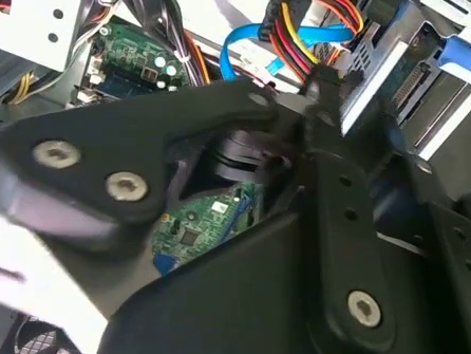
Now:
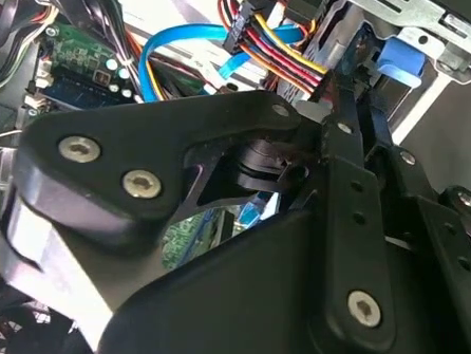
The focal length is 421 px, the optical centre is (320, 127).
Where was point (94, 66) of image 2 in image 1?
[142, 63]
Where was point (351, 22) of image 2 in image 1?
[409, 22]
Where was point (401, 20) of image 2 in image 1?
[466, 21]
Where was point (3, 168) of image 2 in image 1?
hidden
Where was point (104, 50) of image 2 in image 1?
[152, 48]
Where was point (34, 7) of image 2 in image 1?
[96, 8]
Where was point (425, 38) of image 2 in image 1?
out of view
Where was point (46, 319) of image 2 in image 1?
hidden
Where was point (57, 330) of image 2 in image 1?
hidden
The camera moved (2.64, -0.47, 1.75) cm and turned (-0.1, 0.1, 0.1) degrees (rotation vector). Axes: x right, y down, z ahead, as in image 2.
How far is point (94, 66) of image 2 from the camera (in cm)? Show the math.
In image 1: (142, 63)
Lens distortion: small
Without the rotation = (142, 63) rotated by (0.1, -0.1, -0.1) degrees = (141, 63)
Disparity in x = 141 - 94 = 47 px
Pixels from centre = 141 - 320 = -179 px
Depth = (focal length * move right - pixels from centre * move ahead) / disparity = (421 * 2.64 - (-179) * 1.75) / 47 = (1111.44 - (-313.25)) / 47 = 1424.69 / 47 = 30.3 cm
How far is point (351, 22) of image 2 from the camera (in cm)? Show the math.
In image 1: (409, 22)
Lens distortion: small
Without the rotation = (409, 22) rotated by (0.1, -0.1, -0.1) degrees = (408, 21)
Disparity in x = 408 - 351 = 57 px
Pixels from centre = 408 - 320 = 88 px
Depth = (focal length * move right - pixels from centre * move ahead) / disparity = (421 * 2.64 - 88 * 1.75) / 57 = (1111.44 - 154) / 57 = 957.44 / 57 = 16.8 cm
